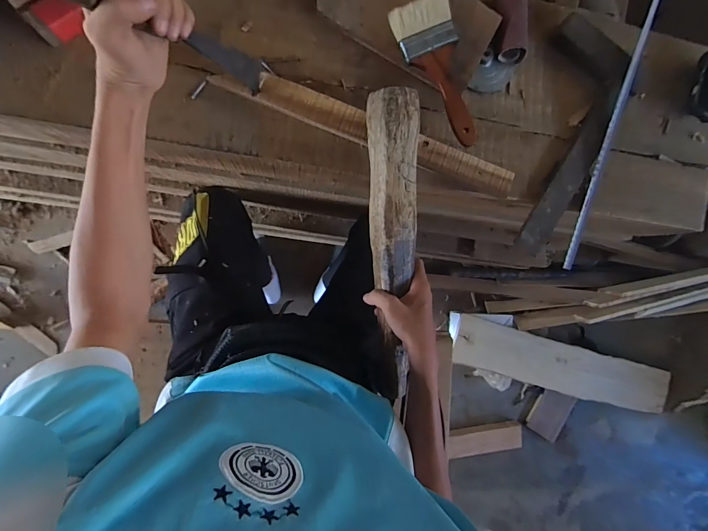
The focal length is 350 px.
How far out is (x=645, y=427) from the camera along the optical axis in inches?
45.61

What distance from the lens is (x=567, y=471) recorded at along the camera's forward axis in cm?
115.4

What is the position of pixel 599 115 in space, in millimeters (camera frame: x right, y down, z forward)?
(352, -215, 492)

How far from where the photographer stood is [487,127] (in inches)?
18.90

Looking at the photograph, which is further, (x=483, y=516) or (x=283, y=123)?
(x=483, y=516)

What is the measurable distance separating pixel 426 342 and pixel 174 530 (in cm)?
28.8

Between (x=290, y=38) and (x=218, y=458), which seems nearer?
(x=218, y=458)

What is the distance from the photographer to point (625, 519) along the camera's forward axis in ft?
3.829

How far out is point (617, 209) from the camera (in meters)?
0.568

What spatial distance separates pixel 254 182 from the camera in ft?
1.859

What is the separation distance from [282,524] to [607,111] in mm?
610

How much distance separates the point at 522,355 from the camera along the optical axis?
1.073 metres

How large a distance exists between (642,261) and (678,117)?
0.676 m

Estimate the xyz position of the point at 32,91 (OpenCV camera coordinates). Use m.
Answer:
(-0.361, -0.196, 0.404)

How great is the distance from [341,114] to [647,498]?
1572 millimetres

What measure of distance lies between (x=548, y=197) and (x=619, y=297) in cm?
55.3

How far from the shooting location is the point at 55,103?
0.411 m

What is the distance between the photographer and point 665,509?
1.172 m

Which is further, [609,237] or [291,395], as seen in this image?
[609,237]

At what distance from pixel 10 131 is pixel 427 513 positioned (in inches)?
25.50

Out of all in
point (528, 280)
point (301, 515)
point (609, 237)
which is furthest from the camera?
point (528, 280)

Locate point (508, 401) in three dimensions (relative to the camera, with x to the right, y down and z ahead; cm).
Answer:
(48.8, 42.7, 110.5)

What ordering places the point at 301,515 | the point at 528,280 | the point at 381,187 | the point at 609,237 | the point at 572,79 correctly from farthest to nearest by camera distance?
the point at 528,280, the point at 609,237, the point at 572,79, the point at 381,187, the point at 301,515
